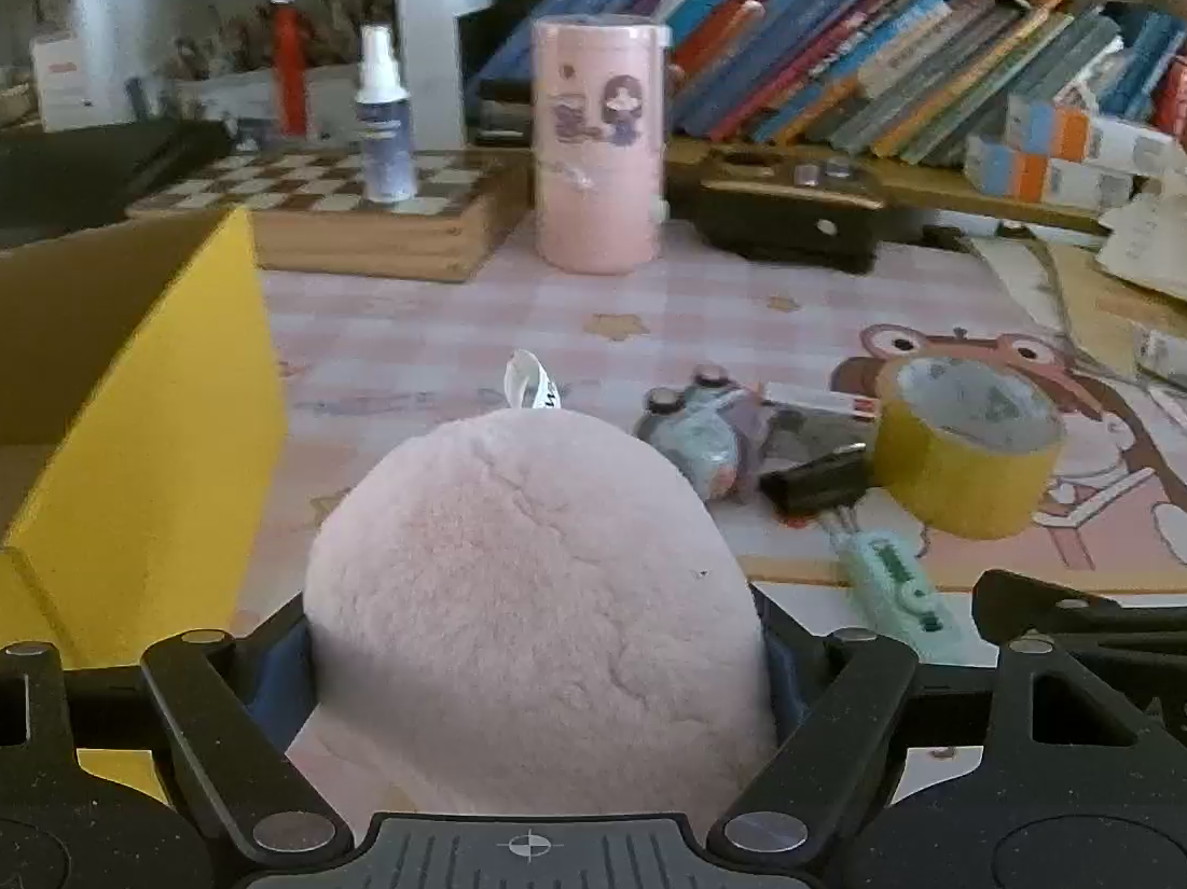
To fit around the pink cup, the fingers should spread 81 mm.
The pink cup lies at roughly 448 mm from the camera.
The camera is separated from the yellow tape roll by 295 mm.
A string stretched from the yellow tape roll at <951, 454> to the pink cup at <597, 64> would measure 299 mm.
